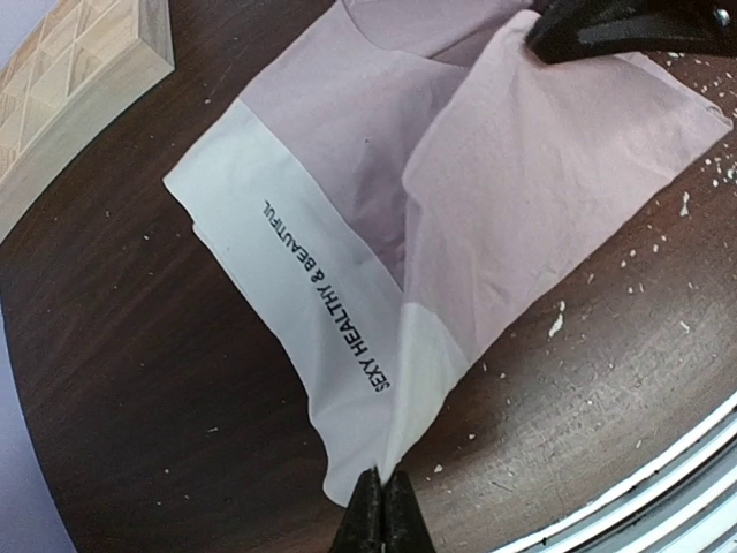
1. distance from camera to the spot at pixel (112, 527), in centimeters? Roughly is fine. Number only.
22
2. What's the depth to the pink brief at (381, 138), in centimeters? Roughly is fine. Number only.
20
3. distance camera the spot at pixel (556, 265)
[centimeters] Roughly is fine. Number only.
17
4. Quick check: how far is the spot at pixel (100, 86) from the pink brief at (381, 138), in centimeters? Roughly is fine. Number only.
24
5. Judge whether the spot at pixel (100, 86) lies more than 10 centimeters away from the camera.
Yep.
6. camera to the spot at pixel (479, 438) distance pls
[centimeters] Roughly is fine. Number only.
18
